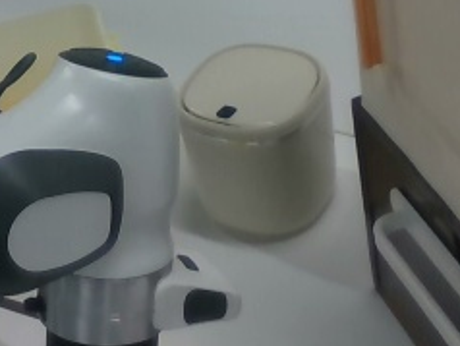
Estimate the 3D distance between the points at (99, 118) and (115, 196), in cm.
4.6
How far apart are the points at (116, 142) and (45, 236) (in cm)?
7.4
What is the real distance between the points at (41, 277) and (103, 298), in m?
0.073
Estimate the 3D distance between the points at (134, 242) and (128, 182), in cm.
4.3
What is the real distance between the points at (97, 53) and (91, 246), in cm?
12.1
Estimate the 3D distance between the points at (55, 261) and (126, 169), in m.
0.073
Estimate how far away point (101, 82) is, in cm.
68.7
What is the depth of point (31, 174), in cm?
64.7
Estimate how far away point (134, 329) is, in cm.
73.2
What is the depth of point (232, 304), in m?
0.762
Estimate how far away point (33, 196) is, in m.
0.642
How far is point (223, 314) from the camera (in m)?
0.762
